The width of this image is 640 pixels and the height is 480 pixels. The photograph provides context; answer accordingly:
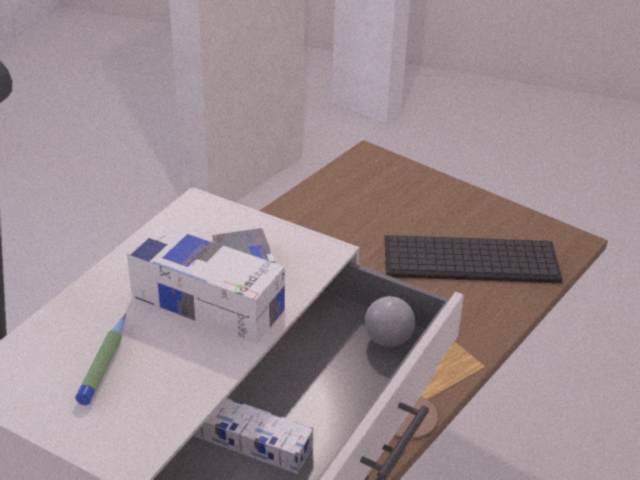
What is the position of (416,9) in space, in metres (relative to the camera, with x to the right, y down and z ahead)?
(0.455, -1.086, 4.485)

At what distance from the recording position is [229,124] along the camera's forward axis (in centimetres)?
346.0

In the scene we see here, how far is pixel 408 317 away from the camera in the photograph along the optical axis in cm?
124.3

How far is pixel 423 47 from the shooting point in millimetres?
4585

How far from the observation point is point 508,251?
1.995 metres

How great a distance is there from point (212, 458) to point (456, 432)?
176.1 centimetres

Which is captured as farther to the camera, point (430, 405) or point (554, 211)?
point (554, 211)

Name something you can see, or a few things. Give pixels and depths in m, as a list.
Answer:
- ball (389,321): 1.233 m
- keyboard (471,259): 1.970 m

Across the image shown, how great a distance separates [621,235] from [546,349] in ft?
2.436

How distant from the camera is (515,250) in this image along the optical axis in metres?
2.003

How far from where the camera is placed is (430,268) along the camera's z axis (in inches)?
76.49

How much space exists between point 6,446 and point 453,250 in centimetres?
114.3

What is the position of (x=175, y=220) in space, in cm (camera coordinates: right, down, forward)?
(-20.6, -2.8, 135.7)

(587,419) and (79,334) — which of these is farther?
(587,419)

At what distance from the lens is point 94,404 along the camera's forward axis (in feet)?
3.519

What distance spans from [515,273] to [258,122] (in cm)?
185.0

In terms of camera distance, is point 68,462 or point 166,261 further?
point 166,261

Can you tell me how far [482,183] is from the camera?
3825 mm
